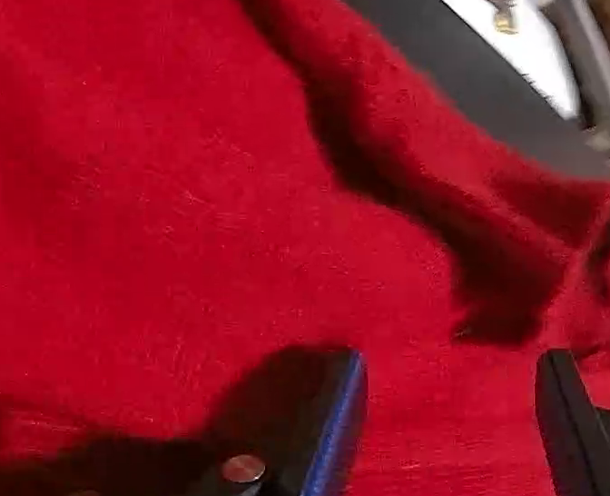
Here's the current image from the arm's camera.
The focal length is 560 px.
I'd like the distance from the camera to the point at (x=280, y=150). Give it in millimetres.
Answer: 146 millimetres
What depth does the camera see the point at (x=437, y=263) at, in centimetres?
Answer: 15.9 centimetres
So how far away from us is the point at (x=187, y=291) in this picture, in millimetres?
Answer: 113 millimetres
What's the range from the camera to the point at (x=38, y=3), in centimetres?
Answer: 10.8 centimetres
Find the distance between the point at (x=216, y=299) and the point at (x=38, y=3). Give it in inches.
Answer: 3.1 inches
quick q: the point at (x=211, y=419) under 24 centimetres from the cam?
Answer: yes
